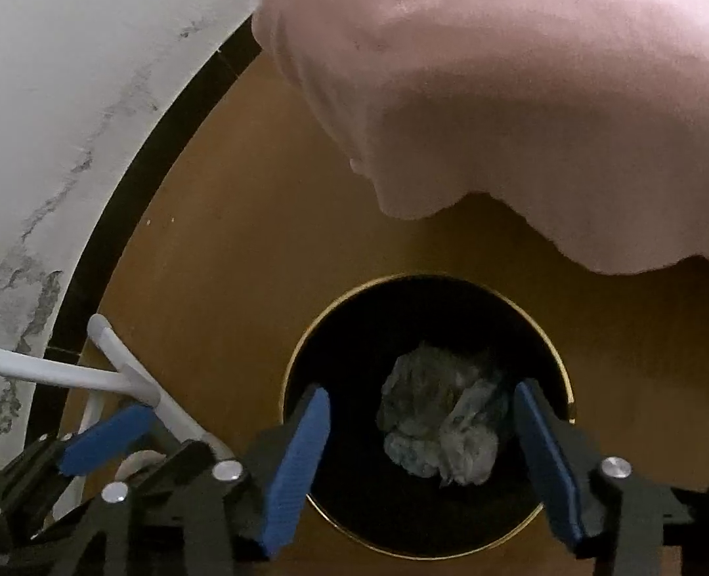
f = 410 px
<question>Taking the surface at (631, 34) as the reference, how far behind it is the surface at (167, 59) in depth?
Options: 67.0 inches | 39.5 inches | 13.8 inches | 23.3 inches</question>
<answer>23.3 inches</answer>
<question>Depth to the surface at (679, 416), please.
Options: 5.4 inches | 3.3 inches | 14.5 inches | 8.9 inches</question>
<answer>14.5 inches</answer>
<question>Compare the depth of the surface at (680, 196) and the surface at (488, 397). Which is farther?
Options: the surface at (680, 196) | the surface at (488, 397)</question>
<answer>the surface at (488, 397)</answer>
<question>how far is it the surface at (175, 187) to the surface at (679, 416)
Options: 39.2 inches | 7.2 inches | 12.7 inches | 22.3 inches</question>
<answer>39.2 inches</answer>
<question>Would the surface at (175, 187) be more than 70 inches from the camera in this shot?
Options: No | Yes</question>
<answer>No</answer>
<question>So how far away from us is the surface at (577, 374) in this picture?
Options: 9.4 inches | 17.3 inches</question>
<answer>17.3 inches</answer>
